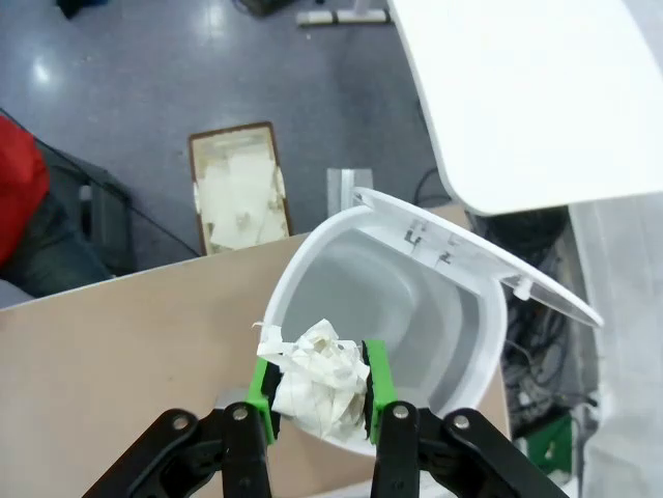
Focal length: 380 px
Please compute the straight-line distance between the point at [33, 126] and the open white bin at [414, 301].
162.4 centimeters
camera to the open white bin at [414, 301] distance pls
26.6 centimeters
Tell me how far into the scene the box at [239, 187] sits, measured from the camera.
104.3 centimeters
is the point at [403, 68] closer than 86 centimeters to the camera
no
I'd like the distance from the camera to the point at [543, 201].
37.8 centimeters
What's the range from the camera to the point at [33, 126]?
110.6 centimeters
